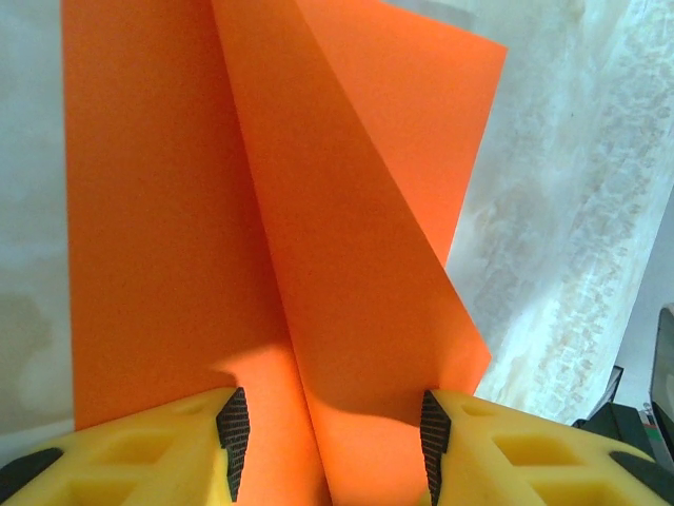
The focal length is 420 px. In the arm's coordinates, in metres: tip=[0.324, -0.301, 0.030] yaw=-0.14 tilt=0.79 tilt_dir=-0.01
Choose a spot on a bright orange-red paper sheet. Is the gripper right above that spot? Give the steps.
Bright orange-red paper sheet: at (298, 289)
Going straight down, the gripper lands at: (316, 396)
Gap right in the image ≈ -0.002 m
Gap up in the image ≈ 0.027 m
Image right, in the arm's axes = (cos(yaw), sin(yaw)) = (cos(-0.14), sin(-0.14)) = (0.990, -0.140)
Image up, in the arm's axes = (-sin(yaw), cos(yaw)) = (0.140, 0.990)
Move = gap right × image right + gap up × image up = -0.002 × (0.990, -0.140) + 0.027 × (0.140, 0.990) = (0.002, 0.027) m
Target = tip + move = (0.324, -0.301) + (0.002, 0.027) = (0.326, -0.274) m
Distance to move = √(0.002² + 0.027²) = 0.027 m
Lined up (within 0.02 m)? 0.027 ≥ 0.02, so no
